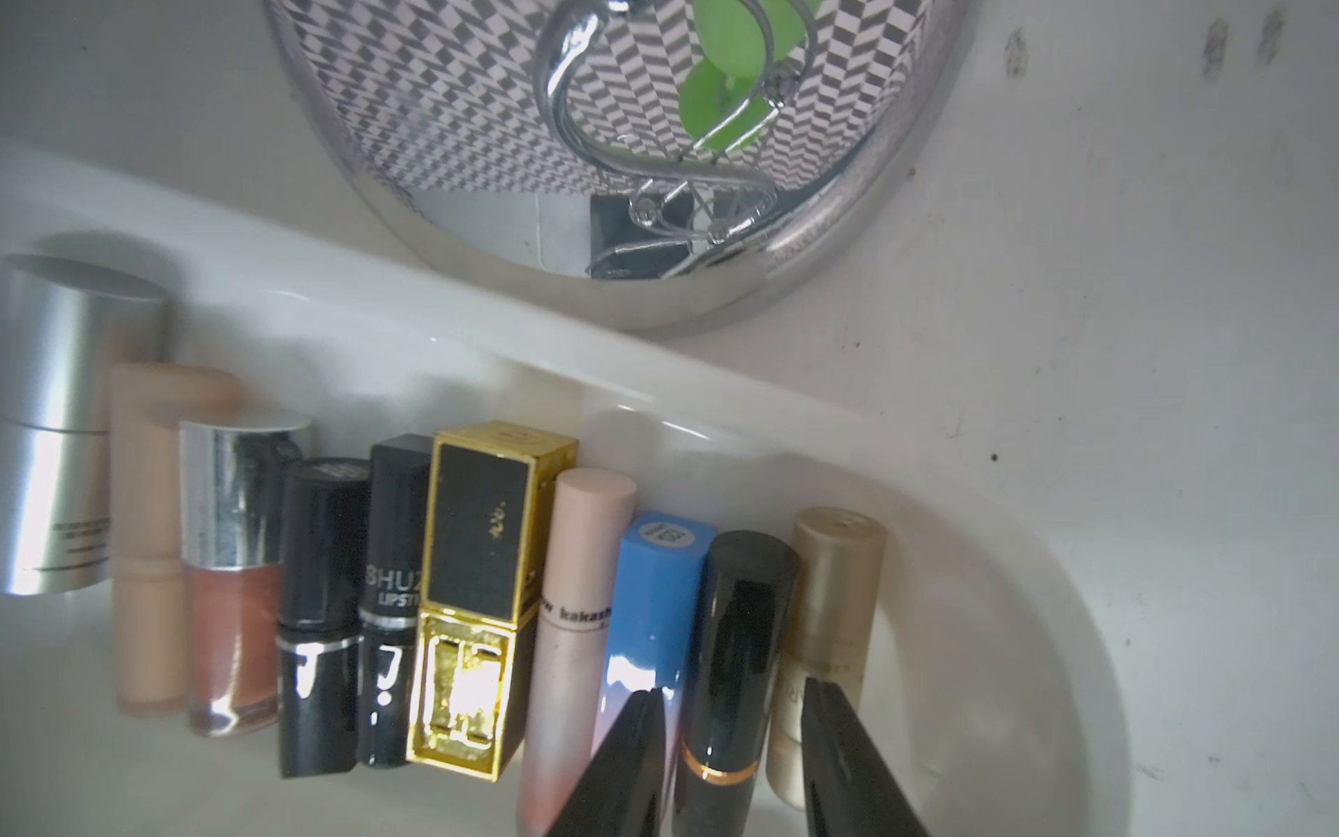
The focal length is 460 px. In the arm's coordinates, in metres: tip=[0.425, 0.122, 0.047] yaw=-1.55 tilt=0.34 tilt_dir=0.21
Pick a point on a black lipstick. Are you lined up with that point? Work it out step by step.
Black lipstick: at (745, 616)
Spot straight below the gripper: (728, 678)
Gap right in the picture ≈ 0.004 m
Gap up in the picture ≈ 0.014 m
Picture right, in the arm's axes = (cos(yaw), sin(yaw)) = (cos(-1.55), sin(-1.55)) = (0.021, -1.000)
Picture up, in the arm's axes = (-sin(yaw), cos(yaw)) = (1.000, 0.021)
Move = gap right × picture right + gap up × picture up = 0.004 × (0.021, -1.000) + 0.014 × (1.000, 0.021) = (0.014, -0.004) m
New position = tip + move = (0.425, 0.122) + (0.014, -0.004) = (0.439, 0.118) m
Distance to move = √(0.014² + (-0.004)²) = 0.015 m
Lined up (within 0.02 m)? 0.015 < 0.02, so yes
